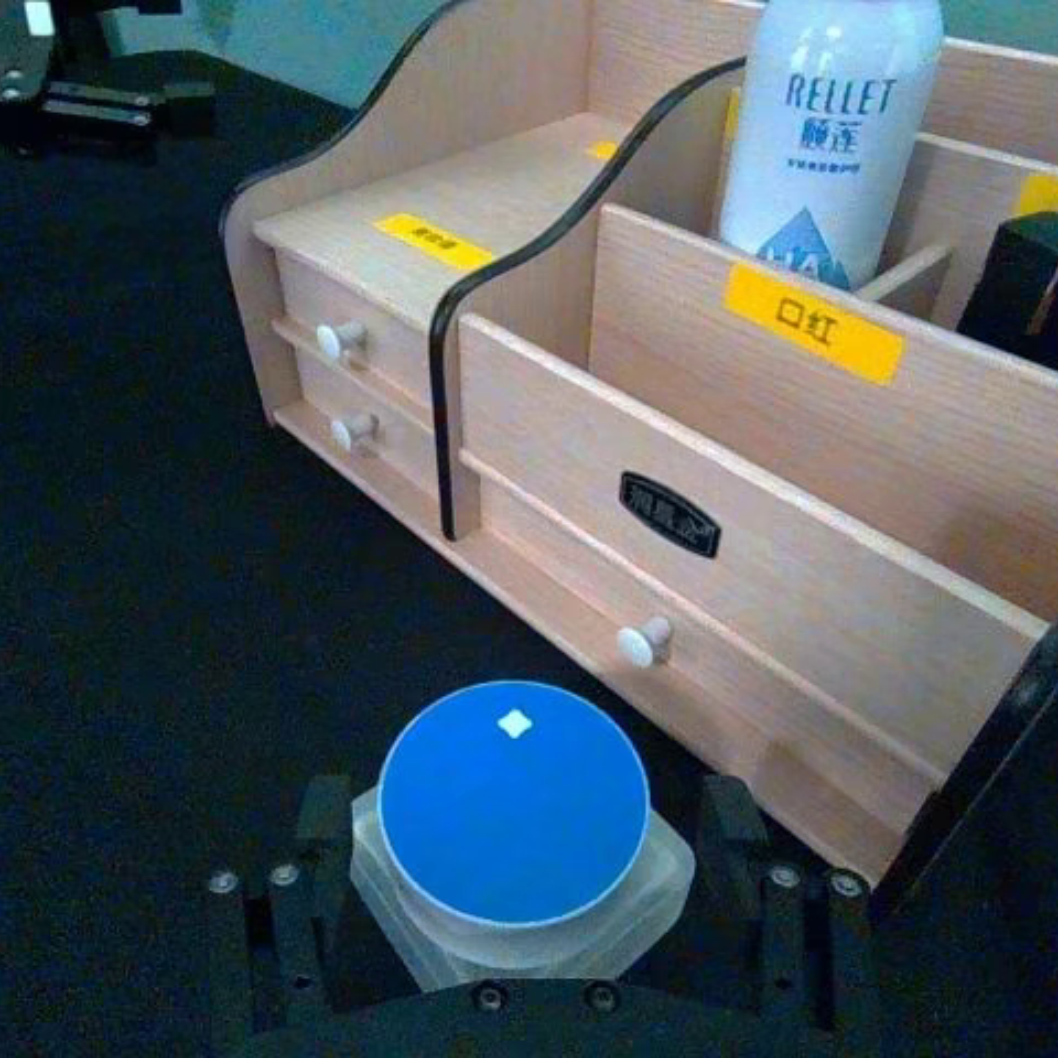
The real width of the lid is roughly 52 mm.
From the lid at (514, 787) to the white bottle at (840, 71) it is 174 mm.
